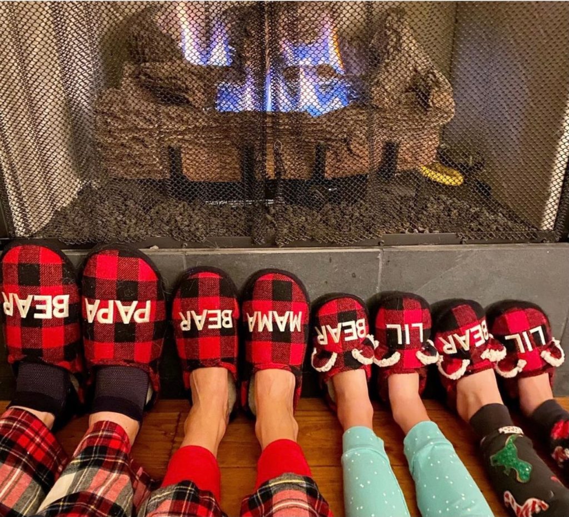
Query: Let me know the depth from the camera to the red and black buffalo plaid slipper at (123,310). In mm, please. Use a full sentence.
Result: The red and black buffalo plaid slipper at (123,310) sits 1112 mm from the camera.
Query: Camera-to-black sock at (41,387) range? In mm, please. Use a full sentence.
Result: Relative to the camera, the black sock at (41,387) sits at a depth of 1092 mm.
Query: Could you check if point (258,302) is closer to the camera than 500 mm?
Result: nope
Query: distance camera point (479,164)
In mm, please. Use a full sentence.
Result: In camera coordinates, point (479,164) has a depth of 1134 mm.
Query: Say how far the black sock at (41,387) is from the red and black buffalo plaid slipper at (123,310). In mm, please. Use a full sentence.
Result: A straight line from the black sock at (41,387) to the red and black buffalo plaid slipper at (123,310) would be 163 mm long.
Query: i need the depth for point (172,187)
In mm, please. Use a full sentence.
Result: As far as I can tell, point (172,187) is 1121 mm from the camera.
